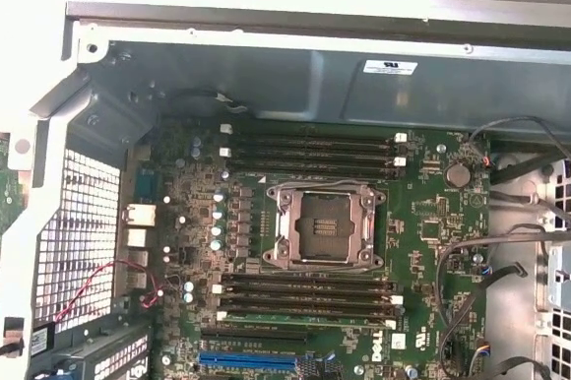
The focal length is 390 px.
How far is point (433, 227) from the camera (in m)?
0.341
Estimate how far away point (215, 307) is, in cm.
33.8
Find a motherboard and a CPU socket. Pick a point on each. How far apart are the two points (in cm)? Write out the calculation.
Motherboard: at (301, 233), depth ≈ 33.8 cm
CPU socket: at (326, 220), depth ≈ 33.9 cm
Difference across the image ≈ 2.5 cm
Depth difference = 33.9 - 33.8 = 0.1 cm
Total distance = √(difference across the image² + depth difference²) = √(2.5² + 0.1²) = 2.5 cm
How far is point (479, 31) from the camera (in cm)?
19.5
